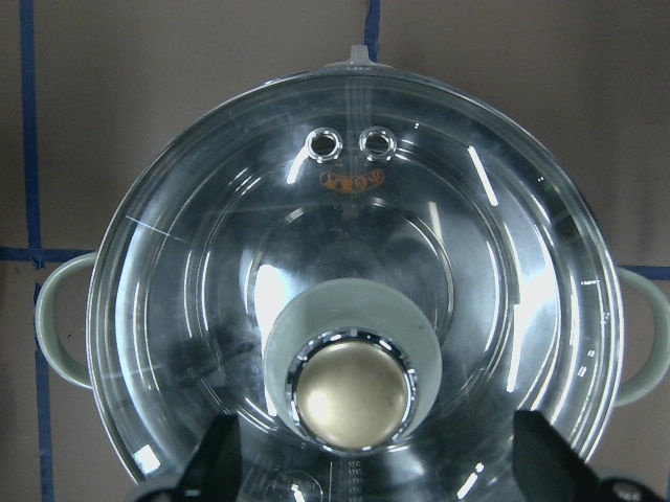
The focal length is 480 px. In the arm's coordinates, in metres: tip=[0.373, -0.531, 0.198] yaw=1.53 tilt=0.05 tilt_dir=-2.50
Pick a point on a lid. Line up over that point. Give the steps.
Lid: at (373, 178)
Where the gripper would land: (374, 429)
Error right in the picture: about 0.004 m
Error up in the picture: about 0.092 m
Picture right, in the arm's axes = (cos(yaw), sin(yaw)) = (cos(1.53), sin(1.53)) = (0.041, 0.999)
Picture up, in the arm's axes = (-sin(yaw), cos(yaw)) = (-0.999, 0.041)
Move = error right * picture right + error up * picture up = 0.004 * (0.041, 0.999) + 0.092 * (-0.999, 0.041) = (-0.092, 0.008) m
Target = tip + move = (0.373, -0.531) + (-0.092, 0.008) = (0.281, -0.523) m
Distance to move = sqrt((-0.092)^2 + 0.008^2) = 0.092 m
Already lined up (within 0.02 m)? 0.092 >= 0.02, so no
